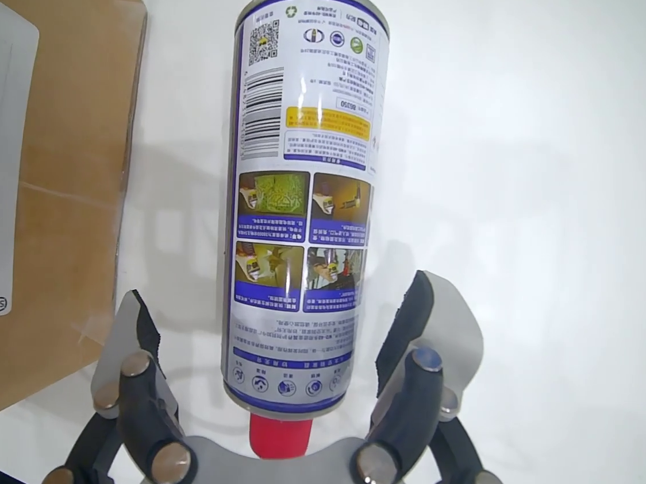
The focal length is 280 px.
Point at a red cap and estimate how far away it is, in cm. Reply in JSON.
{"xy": [279, 433], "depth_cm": 13.6}
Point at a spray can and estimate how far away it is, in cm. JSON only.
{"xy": [303, 192], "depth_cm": 9.9}
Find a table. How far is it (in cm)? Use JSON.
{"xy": [529, 192], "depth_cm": 13.8}
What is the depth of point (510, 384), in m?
0.152
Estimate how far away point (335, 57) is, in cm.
9.1
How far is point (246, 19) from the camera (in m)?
0.099
